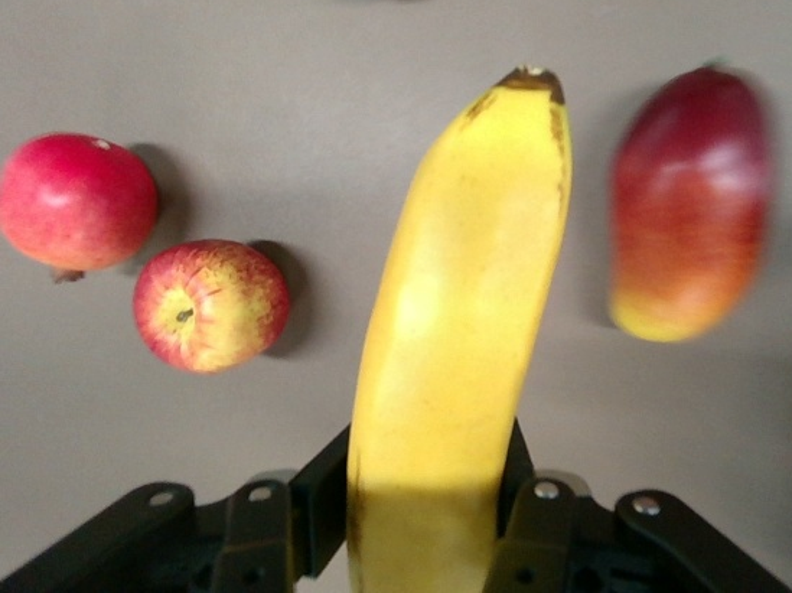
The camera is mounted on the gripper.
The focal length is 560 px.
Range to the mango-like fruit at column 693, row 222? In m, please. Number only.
0.226
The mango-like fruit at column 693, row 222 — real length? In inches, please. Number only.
4.5
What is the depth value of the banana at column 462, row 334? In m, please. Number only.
0.115
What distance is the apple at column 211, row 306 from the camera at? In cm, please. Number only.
28.2
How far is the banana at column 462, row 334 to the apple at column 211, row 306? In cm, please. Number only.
21.1
